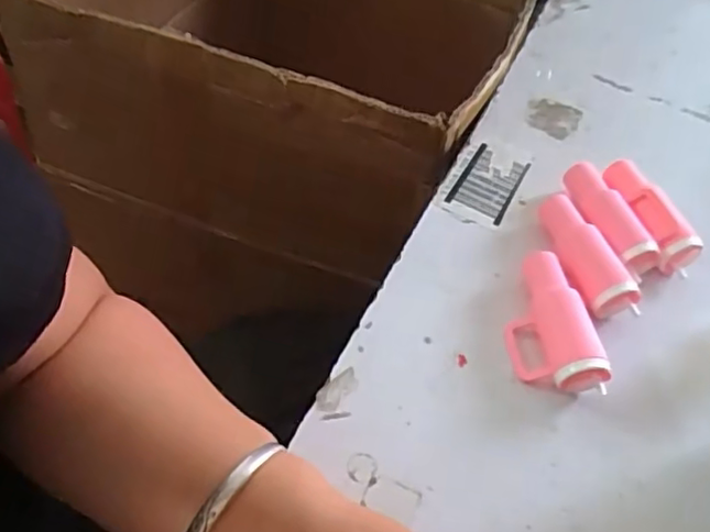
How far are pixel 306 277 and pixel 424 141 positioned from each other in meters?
0.206

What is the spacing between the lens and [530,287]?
0.393m

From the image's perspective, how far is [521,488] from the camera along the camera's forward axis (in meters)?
0.331

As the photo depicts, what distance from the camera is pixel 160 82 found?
53.8cm

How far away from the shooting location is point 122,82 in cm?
55.1

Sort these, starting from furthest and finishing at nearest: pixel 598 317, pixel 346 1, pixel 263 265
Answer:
pixel 346 1, pixel 263 265, pixel 598 317

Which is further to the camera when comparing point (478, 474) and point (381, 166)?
point (381, 166)

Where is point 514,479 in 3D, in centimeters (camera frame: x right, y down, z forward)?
(8.0, 10.7, 33.4)

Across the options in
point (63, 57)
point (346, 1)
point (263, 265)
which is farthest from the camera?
point (346, 1)

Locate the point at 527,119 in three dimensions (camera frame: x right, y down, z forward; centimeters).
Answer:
(13.1, -11.2, 50.6)

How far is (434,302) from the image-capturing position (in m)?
0.394

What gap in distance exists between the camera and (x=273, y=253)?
63.2 centimetres

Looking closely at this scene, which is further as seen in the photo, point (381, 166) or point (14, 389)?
point (381, 166)

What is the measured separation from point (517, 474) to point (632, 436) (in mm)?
70

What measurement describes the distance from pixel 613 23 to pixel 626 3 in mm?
44

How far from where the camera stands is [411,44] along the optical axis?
39.08 inches

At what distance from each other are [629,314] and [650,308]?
17 millimetres

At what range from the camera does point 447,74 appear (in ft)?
3.305

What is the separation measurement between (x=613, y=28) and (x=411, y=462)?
0.455 meters

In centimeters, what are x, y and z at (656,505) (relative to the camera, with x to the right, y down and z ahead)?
(15.0, 11.9, 33.2)

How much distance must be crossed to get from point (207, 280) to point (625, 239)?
411mm

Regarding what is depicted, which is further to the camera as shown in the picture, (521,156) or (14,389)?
(521,156)

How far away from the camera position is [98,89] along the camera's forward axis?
1.848 ft
